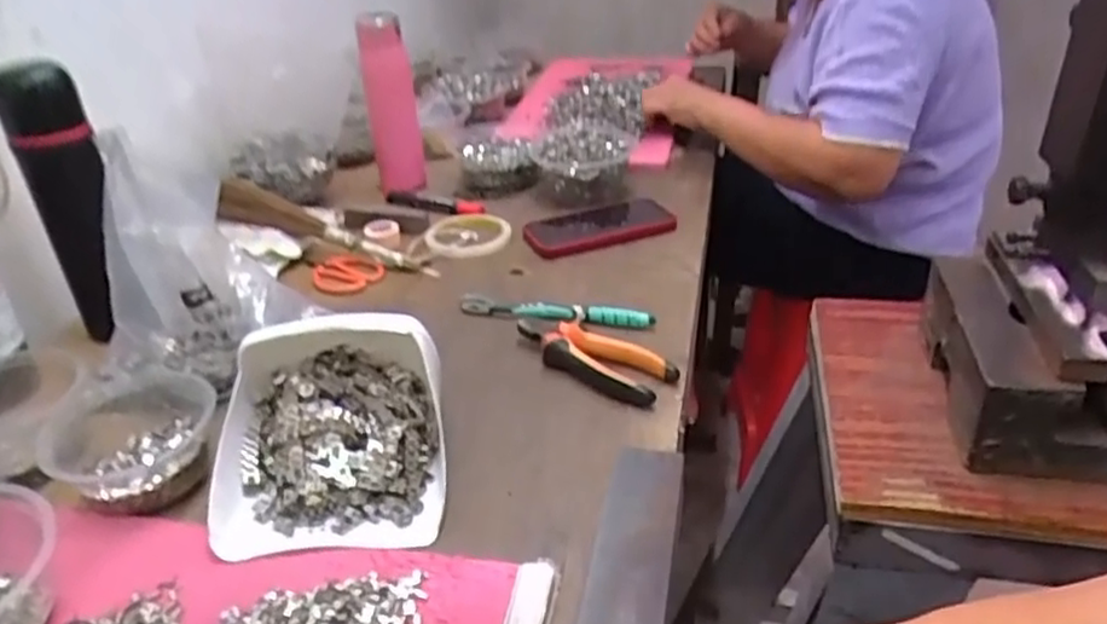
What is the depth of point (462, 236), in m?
0.91
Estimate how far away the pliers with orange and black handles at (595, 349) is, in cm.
68.3
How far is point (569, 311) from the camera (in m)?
0.74
